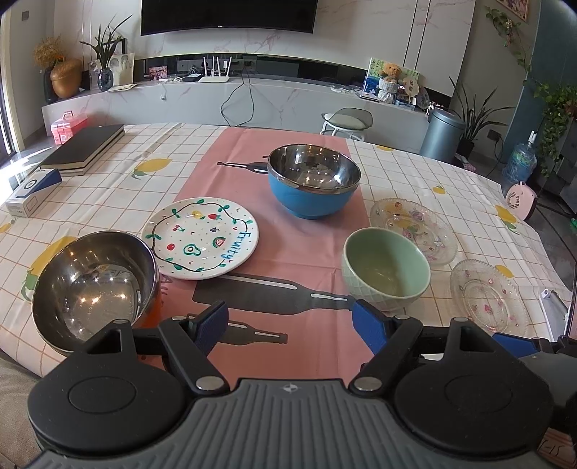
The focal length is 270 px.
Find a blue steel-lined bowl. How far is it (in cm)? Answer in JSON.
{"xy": [321, 179], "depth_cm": 36.5}
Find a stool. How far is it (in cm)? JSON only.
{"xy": [351, 121], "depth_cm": 132.2}
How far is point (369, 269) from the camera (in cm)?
29.1
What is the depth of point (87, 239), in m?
0.196
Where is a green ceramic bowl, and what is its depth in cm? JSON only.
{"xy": [385, 271], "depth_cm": 29.2}
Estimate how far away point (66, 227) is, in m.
0.288
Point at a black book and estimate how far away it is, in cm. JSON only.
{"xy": [76, 155], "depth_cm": 39.7}
